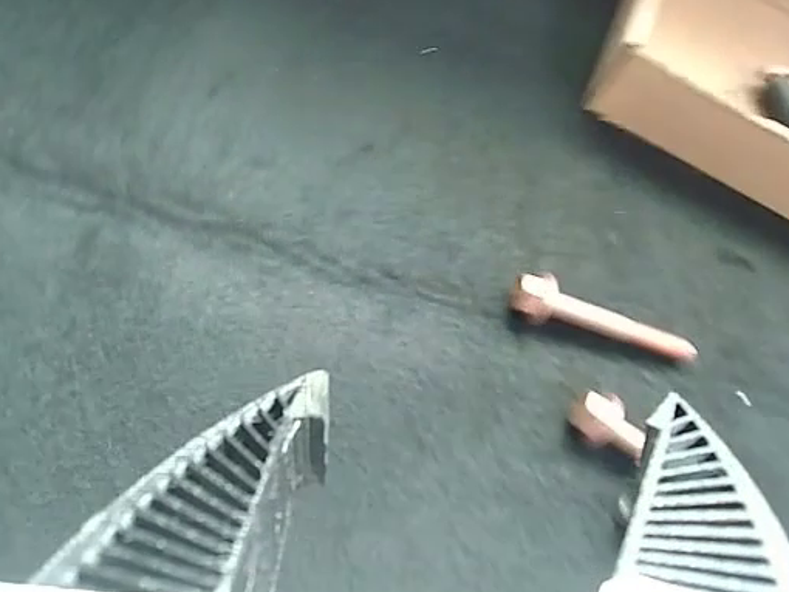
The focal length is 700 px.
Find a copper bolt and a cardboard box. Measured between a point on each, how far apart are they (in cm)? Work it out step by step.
Copper bolt: pixel (599, 421), depth ≈ 25.3 cm
Cardboard box: pixel (726, 0), depth ≈ 38.5 cm
Gap across the image ≈ 23.3 cm
Depth gap = 38.5 − 25.3 = 13.2 cm
Total distance = √(gap across the image² + depth gap²) = √(23.3² + 13.2²) = 26.8 cm
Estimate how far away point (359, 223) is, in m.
0.265
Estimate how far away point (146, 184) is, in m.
0.249
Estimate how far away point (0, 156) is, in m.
0.239
